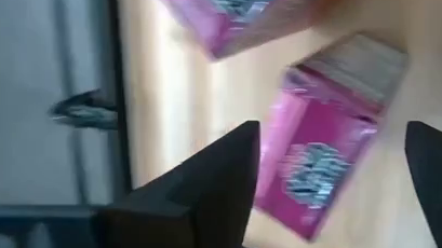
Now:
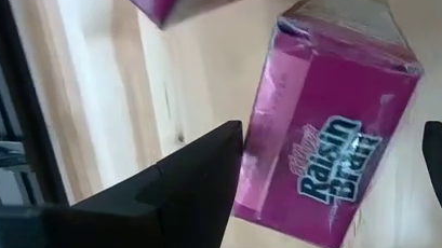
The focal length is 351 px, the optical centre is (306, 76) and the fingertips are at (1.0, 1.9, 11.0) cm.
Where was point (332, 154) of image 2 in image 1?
[311, 169]
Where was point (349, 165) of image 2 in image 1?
[322, 179]
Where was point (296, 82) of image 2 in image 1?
[297, 115]
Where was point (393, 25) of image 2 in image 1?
[390, 79]
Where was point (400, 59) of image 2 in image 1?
[369, 112]
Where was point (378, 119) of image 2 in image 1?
[348, 150]
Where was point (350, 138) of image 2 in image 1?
[327, 162]
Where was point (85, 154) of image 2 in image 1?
[154, 130]
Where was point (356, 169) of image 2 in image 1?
[329, 183]
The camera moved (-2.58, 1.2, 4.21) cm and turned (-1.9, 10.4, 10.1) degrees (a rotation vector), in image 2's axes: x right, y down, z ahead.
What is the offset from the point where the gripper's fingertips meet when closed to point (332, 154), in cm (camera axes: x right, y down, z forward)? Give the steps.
In image 1: (311, 169)
Lens distortion: small
With the camera's turn undone = (311, 169) rotated by (1.9, -10.4, -10.1) degrees = (263, 161)
Shift in x = 263 - 332 = -69 px
Pixels from centre = 263 - 306 = -43 px
Depth = (focal length * move right - pixels from centre * move ahead) / shift = (351 * (-2.58) - (-43) * 4.21) / (-69) = (-905.58 - (-181.03)) / (-69) = -724.55 / (-69) = 10.5 cm
Right of the camera = (x - centre x) * depth / focal length = (332 - 306) * 10.5 / 351 = 0.8 cm
Down from the camera = (y - centre y) * depth / focal length = (154 - 76) * 10.5 / 351 = 2.3 cm
From the fingertips = (right, down, depth) - fingertips = (0.8, 2.3, 10.5) - (1.0, 1.9, 11.0) = (-0.2, 0.4, -0.5) cm
If I closed now, would that point be between the fingertips? yes
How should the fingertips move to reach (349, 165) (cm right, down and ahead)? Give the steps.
In image 1: (322, 179)
Lens distortion: small
With the camera's turn undone = (322, 179) rotated by (1.9, -10.4, -10.1) degrees = (275, 168)
Shift in x = 275 - 349 = -74 px
Pixels from centre = 275 - 306 = -31 px
Depth = (focal length * move right - pixels from centre * move ahead) / shift = (351 * (-2.58) - (-31) * 4.21) / (-74) = (-905.58 - (-130.51)) / (-74) = -775.07 / (-74) = 10.5 cm
Right of the camera = (x - centre x) * depth / focal length = (349 - 306) * 10.5 / 351 = 1.3 cm
Down from the camera = (y - centre y) * depth / focal length = (165 - 76) * 10.5 / 351 = 2.7 cm
From the fingertips = (right, down, depth) - fingertips = (1.3, 2.7, 10.5) - (1.0, 1.9, 11.0) = (0.3, 0.8, -0.5) cm
If I closed now, would that point be between the fingertips? yes
